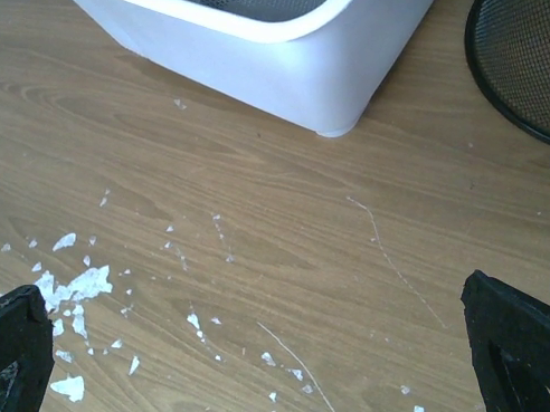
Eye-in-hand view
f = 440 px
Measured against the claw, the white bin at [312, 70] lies right.
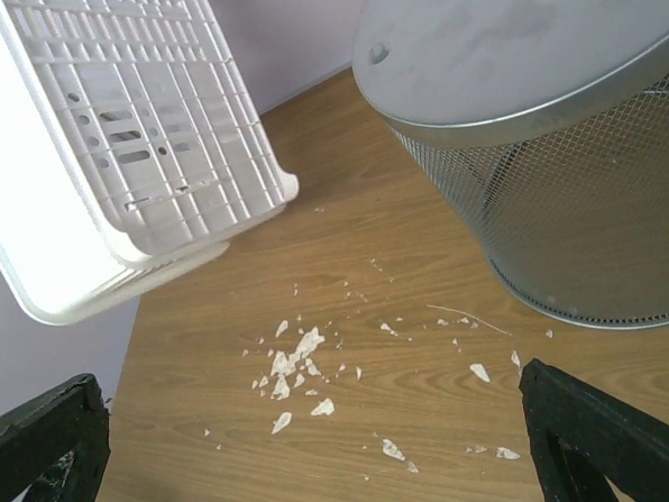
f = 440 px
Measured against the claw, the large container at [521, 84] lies right.
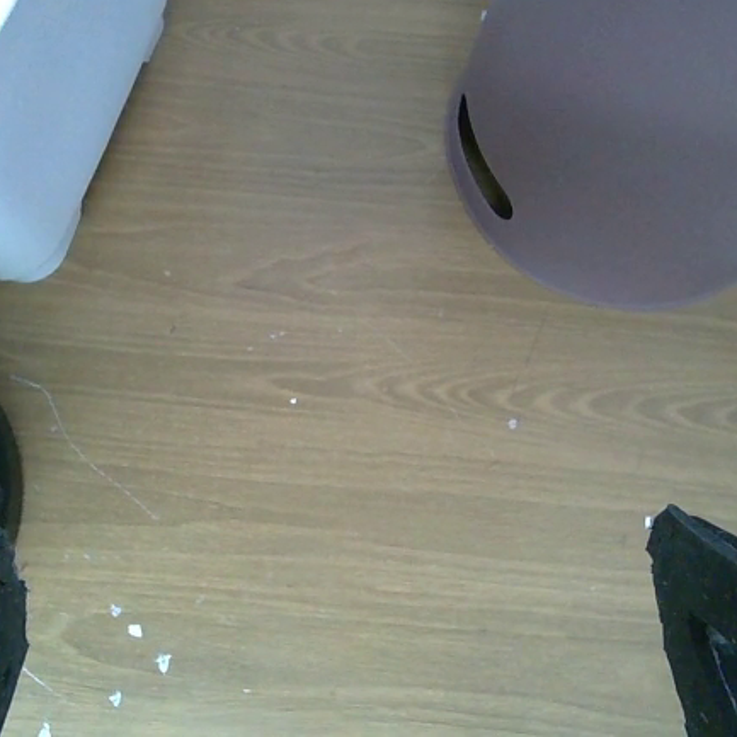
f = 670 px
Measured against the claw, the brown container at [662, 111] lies right.
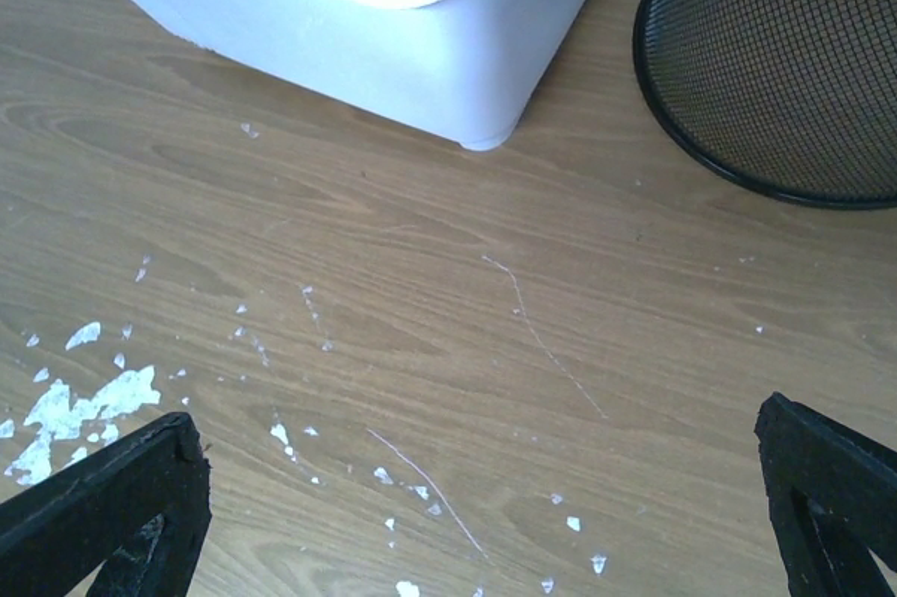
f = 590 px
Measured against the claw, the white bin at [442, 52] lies left.
